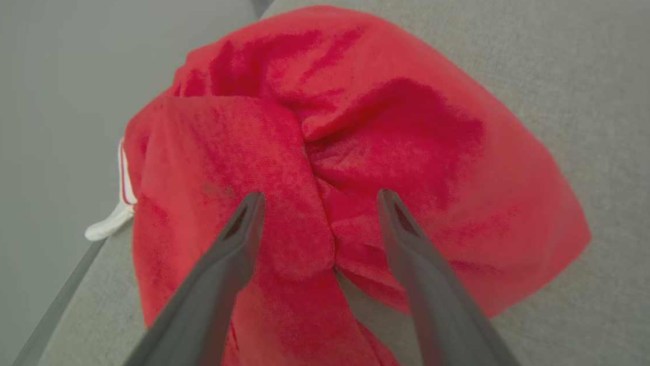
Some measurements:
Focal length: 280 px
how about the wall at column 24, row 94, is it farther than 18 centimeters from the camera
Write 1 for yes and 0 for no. 1
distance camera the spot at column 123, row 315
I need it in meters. Roughly 0.188 meters
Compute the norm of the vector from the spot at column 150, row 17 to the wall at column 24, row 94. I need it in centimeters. Roughly 19.1 centimeters
